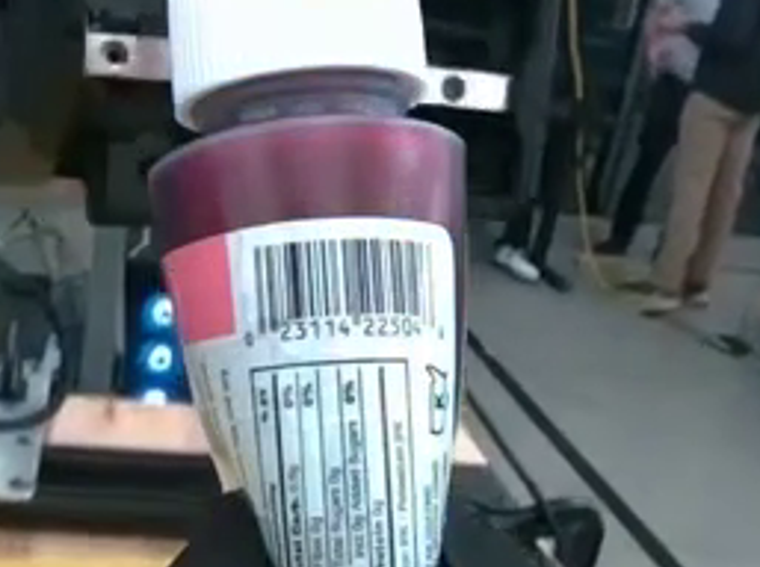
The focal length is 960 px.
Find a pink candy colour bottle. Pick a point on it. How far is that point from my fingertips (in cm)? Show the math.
Where the fingertips would meet: pixel (366, 551), depth ≈ 10.9 cm
Pink candy colour bottle: pixel (309, 202), depth ≈ 8.7 cm
Ahead = object depth - fingertip depth = 8.7 - 10.9 = -2.2 cm
Right of the fingertips ≈ -0.7 cm
Down from the fingertips ≈ -3.5 cm
Total distance = √(ahead² + right² + down²) = √((-2.2)² + (-0.7)² + (-3.5)²) = 4.2 cm
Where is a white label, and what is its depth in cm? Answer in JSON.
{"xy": [326, 373], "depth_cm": 8.8}
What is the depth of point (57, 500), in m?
0.542
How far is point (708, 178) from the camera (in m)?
3.992
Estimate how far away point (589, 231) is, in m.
4.619
